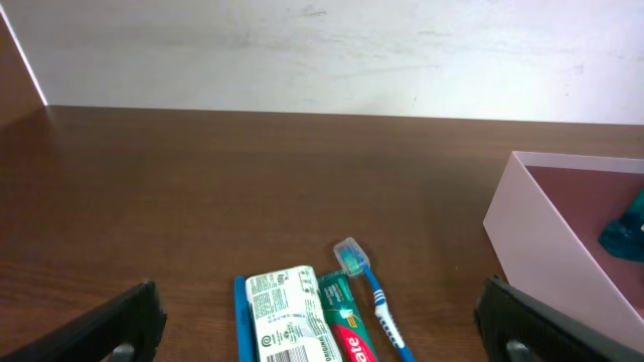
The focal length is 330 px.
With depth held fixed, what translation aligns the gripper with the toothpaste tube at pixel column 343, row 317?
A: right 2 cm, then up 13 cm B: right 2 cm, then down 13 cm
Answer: B
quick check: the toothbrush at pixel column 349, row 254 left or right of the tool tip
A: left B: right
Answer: B
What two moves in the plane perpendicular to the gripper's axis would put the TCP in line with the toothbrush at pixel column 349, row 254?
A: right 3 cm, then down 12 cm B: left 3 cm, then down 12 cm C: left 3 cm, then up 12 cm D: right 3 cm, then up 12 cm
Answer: A
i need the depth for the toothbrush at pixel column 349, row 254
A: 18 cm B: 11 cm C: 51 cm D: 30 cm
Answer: D
